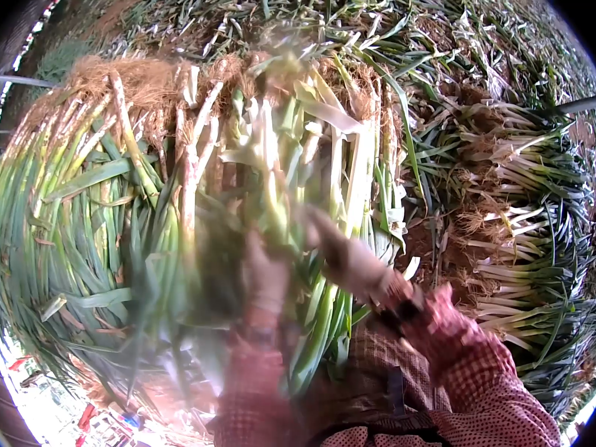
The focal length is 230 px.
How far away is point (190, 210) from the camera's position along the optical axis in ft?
1.327

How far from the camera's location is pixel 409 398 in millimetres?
288

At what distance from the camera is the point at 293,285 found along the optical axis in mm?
373

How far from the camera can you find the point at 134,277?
15.51 inches

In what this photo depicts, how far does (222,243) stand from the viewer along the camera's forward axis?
0.471 meters

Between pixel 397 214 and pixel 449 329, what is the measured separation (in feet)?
1.251

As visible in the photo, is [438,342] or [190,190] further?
[190,190]

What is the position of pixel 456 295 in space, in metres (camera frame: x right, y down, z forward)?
(0.609, 0.263, 0.691)

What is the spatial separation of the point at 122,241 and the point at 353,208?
1.822ft

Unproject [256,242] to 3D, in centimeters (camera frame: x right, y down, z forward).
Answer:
(-6.8, 3.1, 37.1)

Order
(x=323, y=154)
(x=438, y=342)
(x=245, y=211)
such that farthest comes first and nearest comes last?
(x=323, y=154) > (x=245, y=211) > (x=438, y=342)

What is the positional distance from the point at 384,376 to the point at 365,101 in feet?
2.060

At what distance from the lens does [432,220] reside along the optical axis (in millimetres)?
835

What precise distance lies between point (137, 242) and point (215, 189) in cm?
21.3

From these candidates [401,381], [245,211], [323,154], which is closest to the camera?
[401,381]

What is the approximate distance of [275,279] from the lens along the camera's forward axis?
1.138ft

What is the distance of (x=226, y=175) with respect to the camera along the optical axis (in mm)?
485

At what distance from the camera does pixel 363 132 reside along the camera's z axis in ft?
1.616

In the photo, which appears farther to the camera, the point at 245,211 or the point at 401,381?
the point at 245,211

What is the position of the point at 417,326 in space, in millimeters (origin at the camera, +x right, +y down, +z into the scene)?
(163, 136, 257)

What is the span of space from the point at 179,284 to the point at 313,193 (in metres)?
0.348

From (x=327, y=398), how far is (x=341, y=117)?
61.6cm
